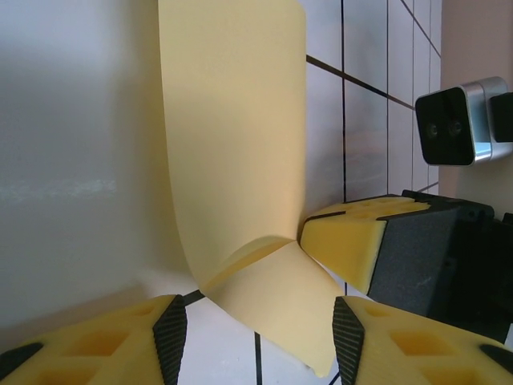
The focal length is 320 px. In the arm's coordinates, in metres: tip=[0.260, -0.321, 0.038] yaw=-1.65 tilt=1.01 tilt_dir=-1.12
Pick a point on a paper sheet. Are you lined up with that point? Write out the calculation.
Paper sheet: at (232, 136)
Spot straight below the gripper: (194, 291)
Error right in the picture ≈ 0.019 m
Error up in the picture ≈ 0.057 m
Picture right, in the arm's axes = (cos(yaw), sin(yaw)) = (cos(-1.65), sin(-1.65)) = (-0.079, -0.997)
Picture up, in the arm's axes = (-sin(yaw), cos(yaw)) = (0.997, -0.079)
Move = error right × picture right + error up × picture up = 0.019 × (-0.079, -0.997) + 0.057 × (0.997, -0.079) = (0.055, -0.023) m
Goal = tip + move = (0.260, -0.321) + (0.055, -0.023) = (0.315, -0.344) m
Distance to move = √(0.055² + (-0.023)²) = 0.060 m
Lined up (within 0.02 m)? 0.060 ≥ 0.02, so no
